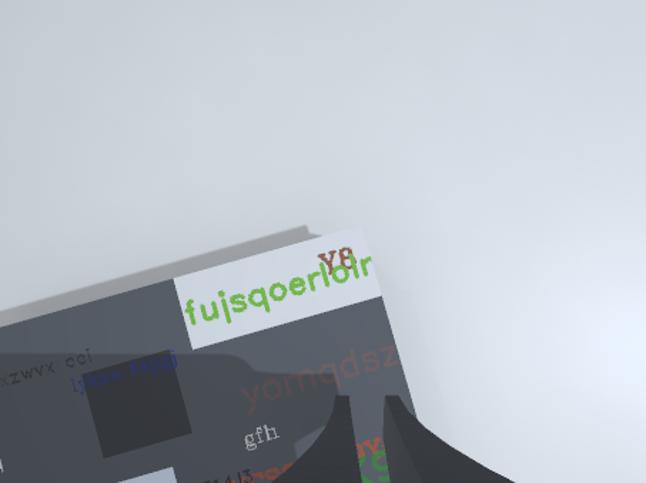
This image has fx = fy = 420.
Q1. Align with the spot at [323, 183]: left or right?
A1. To line up with the spot at [323, 183], the gripper must shift left.

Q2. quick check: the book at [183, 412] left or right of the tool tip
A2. To center on the book at [183, 412], the arm must translate left.

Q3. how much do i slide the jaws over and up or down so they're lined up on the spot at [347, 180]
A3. The in-plane displacement between the gripper axis and the spot at [347, 180] amounts to 0.003 metres left and 0.061 metres up.

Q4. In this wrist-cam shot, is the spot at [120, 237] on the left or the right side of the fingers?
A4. With the gripper as reference, the spot at [120, 237] sits to the left.

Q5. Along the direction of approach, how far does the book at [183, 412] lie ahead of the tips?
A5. Only counting the approach direction, the book at [183, 412] is forward of the fingertip plane by 0.016 metres.

